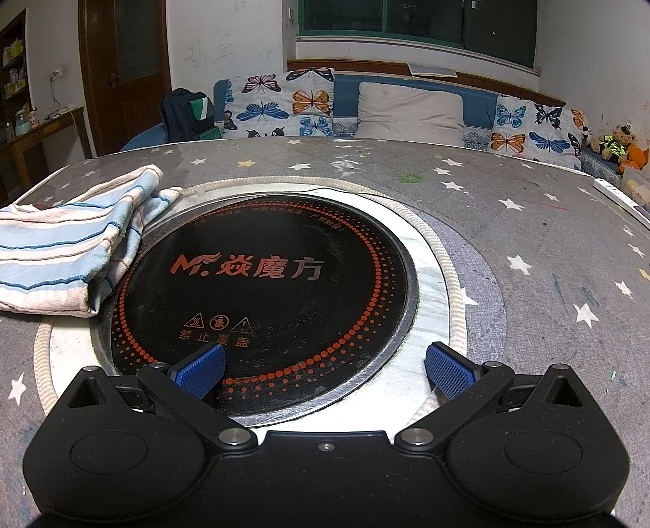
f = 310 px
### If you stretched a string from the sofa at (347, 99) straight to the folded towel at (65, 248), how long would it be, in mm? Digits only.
1718

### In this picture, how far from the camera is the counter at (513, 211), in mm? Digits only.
283

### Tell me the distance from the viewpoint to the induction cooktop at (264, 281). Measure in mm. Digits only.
203

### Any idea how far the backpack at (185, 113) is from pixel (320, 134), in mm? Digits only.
713

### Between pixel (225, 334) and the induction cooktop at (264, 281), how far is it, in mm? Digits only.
49

